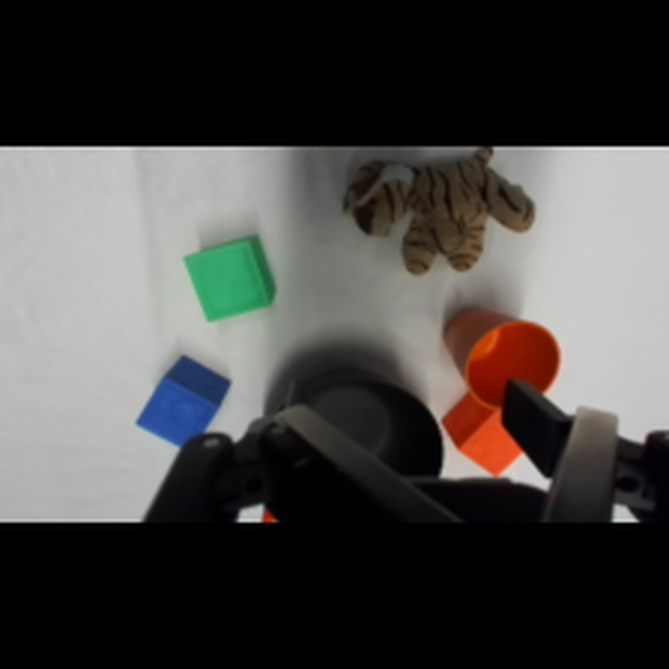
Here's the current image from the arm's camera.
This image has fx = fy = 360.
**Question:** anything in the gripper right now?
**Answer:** Doesn't look like it's holding anything

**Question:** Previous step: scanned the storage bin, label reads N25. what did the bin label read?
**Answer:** N25

**Question:** Find the distance between the spot at pixel (279,291) and the camera. Answer in cm.
**Answer:** 34.8

**Question:** Measure how far the bowl at (359,410) and the table at (91,255) are from each other. Answer in cm.
**Answer:** 29.8

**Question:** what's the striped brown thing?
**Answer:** It's a stuffed toy tiger.

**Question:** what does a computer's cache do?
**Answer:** It keeps frequently used data close at hand so it can be accessed faster.

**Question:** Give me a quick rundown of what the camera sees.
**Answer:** A gripper is over a white surface with a stuffed tiger, a dark bowl, an orange cup and several coloured blocks.

